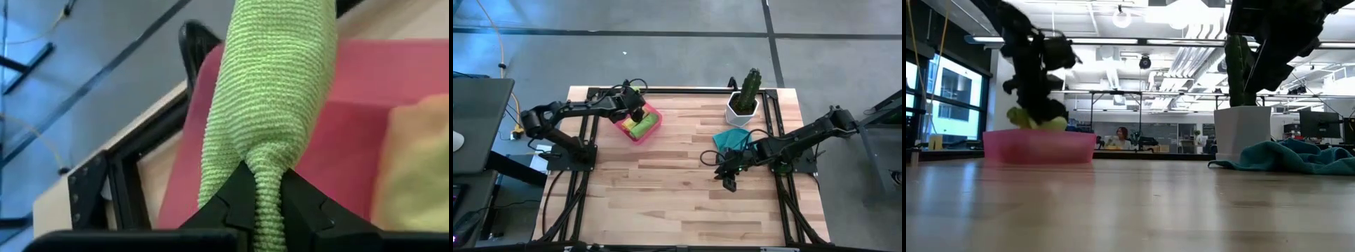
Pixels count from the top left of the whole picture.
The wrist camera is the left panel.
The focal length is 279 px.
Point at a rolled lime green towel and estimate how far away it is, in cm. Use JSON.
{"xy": [275, 82], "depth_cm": 9.6}
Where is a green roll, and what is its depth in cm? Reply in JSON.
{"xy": [267, 198], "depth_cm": 8.2}
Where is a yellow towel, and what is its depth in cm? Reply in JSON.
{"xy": [446, 168], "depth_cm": 13.0}
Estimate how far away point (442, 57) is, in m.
0.170
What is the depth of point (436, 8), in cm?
17.9
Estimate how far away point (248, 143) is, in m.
0.094
